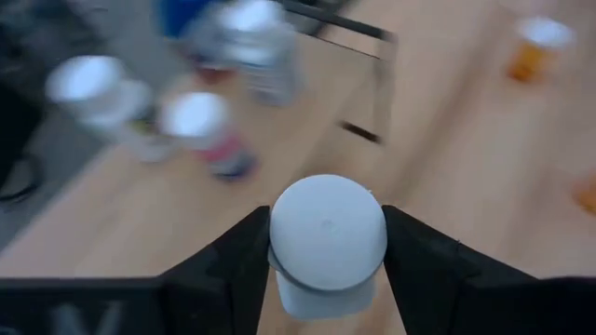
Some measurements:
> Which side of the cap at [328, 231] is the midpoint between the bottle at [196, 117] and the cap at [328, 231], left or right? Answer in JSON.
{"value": "left"}
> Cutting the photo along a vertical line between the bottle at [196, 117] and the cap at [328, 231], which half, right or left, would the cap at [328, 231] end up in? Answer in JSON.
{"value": "right"}
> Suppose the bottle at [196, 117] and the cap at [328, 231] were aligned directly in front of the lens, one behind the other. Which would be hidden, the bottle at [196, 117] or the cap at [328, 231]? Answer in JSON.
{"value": "the bottle"}
